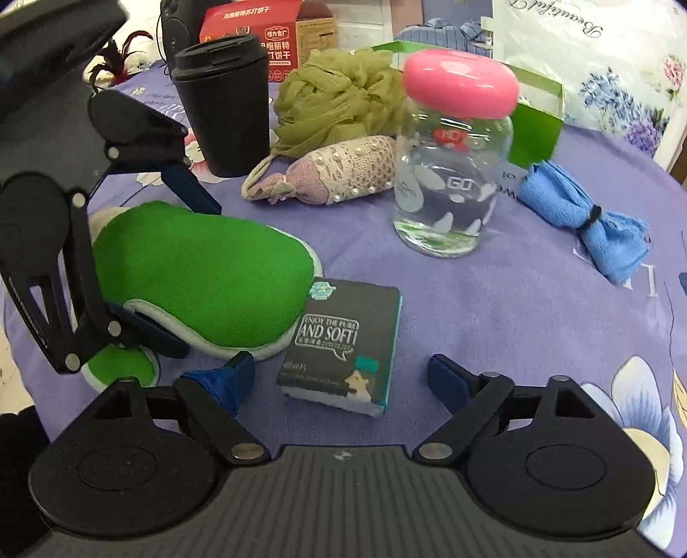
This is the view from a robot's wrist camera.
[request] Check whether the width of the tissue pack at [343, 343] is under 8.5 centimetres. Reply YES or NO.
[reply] YES.
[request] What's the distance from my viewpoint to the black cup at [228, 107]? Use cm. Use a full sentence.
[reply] From the lens, the black cup at [228, 107] is about 21.8 centimetres away.
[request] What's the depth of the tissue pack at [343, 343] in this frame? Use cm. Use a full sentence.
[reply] Along the camera's viewing axis, the tissue pack at [343, 343] is 13.5 centimetres out.
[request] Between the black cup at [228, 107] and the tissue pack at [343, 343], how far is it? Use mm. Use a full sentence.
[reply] A string stretched from the tissue pack at [343, 343] to the black cup at [228, 107] would measure 207 millimetres.
